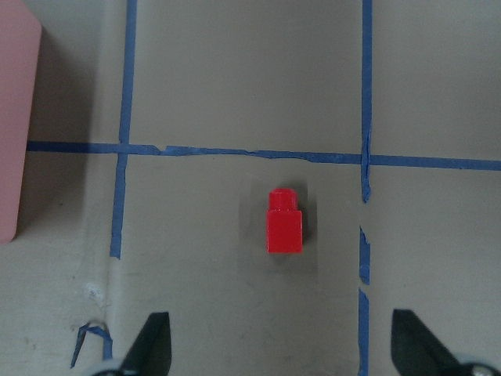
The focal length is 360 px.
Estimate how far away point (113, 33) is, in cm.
35.9
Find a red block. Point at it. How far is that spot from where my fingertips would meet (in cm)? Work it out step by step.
Where the fingertips would meet: pixel (278, 319), depth ≈ 16.0 cm
Red block: pixel (284, 218), depth ≈ 31.8 cm
Ahead = object depth - fingertip depth = 31.8 - 16.0 = 15.8 cm
Right of the fingertips ≈ 1.7 cm
Down from the fingertips ≈ -3.1 cm
Total distance = √(ahead² + right² + down²) = √(15.8² + 1.7² + (-3.1)²) = 16.2 cm
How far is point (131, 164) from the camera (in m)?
0.35
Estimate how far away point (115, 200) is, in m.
0.35
